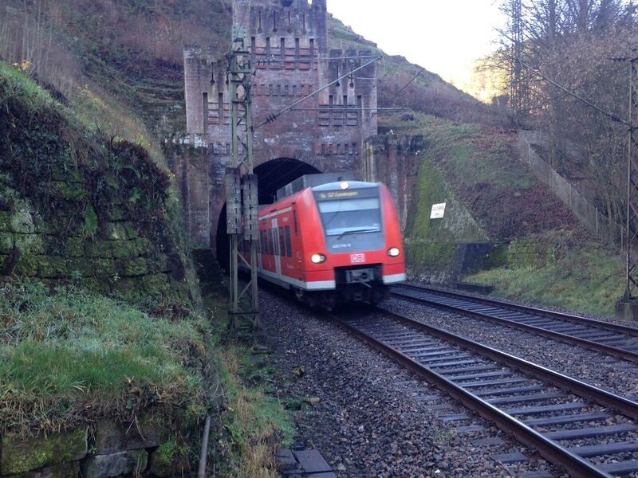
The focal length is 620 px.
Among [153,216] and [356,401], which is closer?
[356,401]

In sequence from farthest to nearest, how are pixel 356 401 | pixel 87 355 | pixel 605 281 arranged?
pixel 605 281
pixel 356 401
pixel 87 355

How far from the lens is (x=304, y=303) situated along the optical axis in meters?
17.6

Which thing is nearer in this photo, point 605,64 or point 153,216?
point 153,216

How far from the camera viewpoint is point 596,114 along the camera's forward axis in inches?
731

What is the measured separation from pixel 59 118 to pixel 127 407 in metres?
5.45

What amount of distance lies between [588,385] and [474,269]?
14065 millimetres

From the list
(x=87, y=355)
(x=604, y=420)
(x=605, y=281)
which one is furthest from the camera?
(x=605, y=281)

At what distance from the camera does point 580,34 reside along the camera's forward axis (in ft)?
70.1

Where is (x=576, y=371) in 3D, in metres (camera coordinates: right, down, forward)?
(3.60, 1.86, 8.63)

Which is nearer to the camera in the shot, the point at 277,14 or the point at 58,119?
the point at 58,119

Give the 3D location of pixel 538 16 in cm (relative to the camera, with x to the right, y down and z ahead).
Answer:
(959, -973, 2692)

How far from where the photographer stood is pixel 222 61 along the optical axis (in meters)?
24.0

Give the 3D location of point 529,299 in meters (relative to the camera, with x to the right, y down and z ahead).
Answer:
(5.94, 1.72, 17.38)

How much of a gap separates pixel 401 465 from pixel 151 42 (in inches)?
1465

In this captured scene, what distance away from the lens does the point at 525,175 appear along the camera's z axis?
941 inches

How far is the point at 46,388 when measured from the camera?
14.5 ft

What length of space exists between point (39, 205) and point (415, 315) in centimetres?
900

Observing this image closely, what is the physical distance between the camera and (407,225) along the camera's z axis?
26188 mm

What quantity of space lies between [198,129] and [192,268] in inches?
465

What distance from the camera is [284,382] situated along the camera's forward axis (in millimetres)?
8945

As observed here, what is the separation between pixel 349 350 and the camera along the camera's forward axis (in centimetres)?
1077

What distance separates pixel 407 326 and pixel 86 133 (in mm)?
7369
